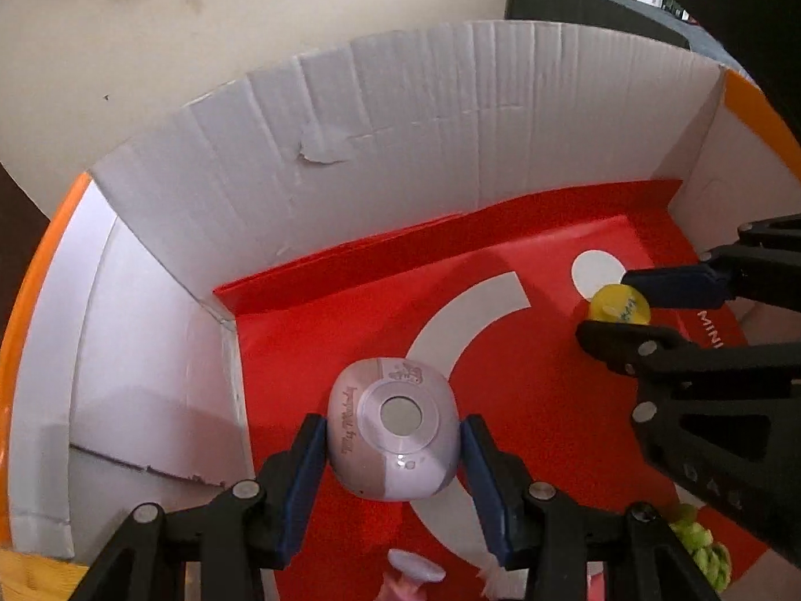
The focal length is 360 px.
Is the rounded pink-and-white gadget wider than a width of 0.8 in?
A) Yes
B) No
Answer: A
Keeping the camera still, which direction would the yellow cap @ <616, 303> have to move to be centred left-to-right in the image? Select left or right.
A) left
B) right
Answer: A
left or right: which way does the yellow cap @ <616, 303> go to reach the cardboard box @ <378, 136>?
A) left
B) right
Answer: A
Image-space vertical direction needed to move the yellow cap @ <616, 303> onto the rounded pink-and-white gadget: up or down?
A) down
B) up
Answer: A
